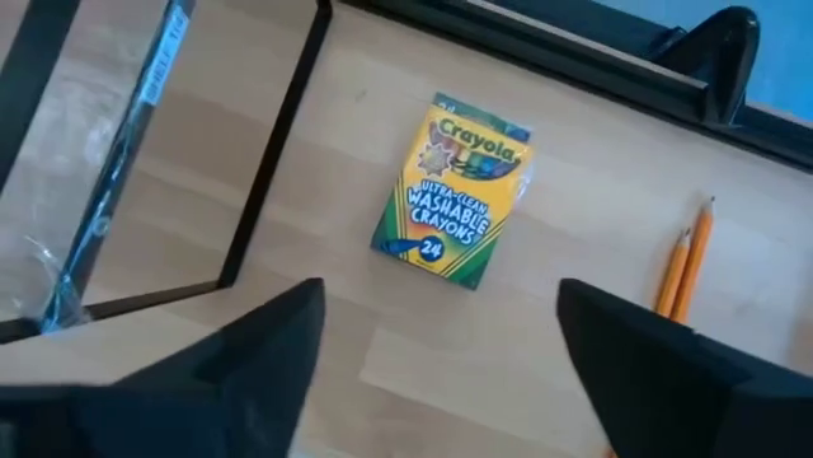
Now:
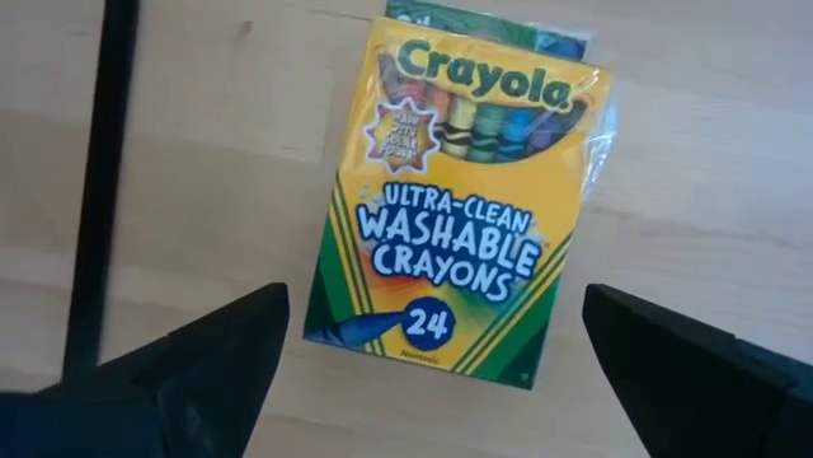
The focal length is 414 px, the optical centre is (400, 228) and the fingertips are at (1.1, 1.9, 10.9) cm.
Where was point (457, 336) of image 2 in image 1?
[444, 257]
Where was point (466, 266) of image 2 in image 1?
[454, 225]
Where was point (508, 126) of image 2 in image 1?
[483, 164]
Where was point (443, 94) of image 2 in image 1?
[456, 144]
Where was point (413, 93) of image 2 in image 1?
[443, 141]
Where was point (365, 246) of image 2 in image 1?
[408, 206]
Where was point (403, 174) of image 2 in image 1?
[431, 177]
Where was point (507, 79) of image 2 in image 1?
[486, 143]
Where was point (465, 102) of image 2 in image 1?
[466, 150]
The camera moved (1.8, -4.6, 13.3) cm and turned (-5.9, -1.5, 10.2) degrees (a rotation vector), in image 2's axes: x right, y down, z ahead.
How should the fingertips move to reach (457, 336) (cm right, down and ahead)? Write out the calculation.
Match in image 1: (444, 257)
Lens distortion: small
Without the rotation = (444, 257) rotated by (5.9, 1.5, -10.2) degrees = (456, 205)
Shift in y = 205 − 336 = -131 px
Pixels from centre = 205 − 228 = -23 px
Depth = (focal length × move down − pixels from centre × move ahead) / shift = (414 × (-4.6) − (-23) × 13.3) / (-131) = (-1904.4 − (-305.9)) / (-131) = -1598.5 / (-131) = 12.2 cm
Right of the camera = (x − centre x) × depth / focal length = (457 − 400) × 12.2 / 414 = 1.7 cm
Down from the camera = (y − centre y) × depth / focal length = (336 − 228) × 12.2 / 414 = 3.2 cm
Offset = (right, down, depth) − fingertips = (1.7, 3.2, 12.2) − (1.1, 1.9, 10.9) = (0.6, 1.3, 1.3) cm
Between the fingers? maybe
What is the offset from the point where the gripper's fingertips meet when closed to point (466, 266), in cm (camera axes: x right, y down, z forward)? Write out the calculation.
Match in image 1: (454, 225)
Lens distortion: small
Without the rotation = (454, 225) rotated by (5.9, 1.5, -10.2) degrees = (460, 172)
Shift in y = 172 − 266 = -94 px
Pixels from centre = 172 − 228 = -56 px
Depth = (focal length × move down − pixels from centre × move ahead) / shift = (414 × (-4.6) − (-56) × 13.3) / (-94) = (-1904.4 − (-744.8)) / (-94) = -1159.6 / (-94) = 12.3 cm
Right of the camera = (x − centre x) × depth / focal length = (466 − 400) × 12.3 / 414 = 2.0 cm
Down from the camera = (y − centre y) × depth / focal length = (266 − 228) × 12.3 / 414 = 1.1 cm
Offset = (right, down, depth) − fingertips = (2.0, 1.1, 12.3) − (1.1, 1.9, 10.9) = (0.9, -0.8, 1.4) cm
Between the fingers? no
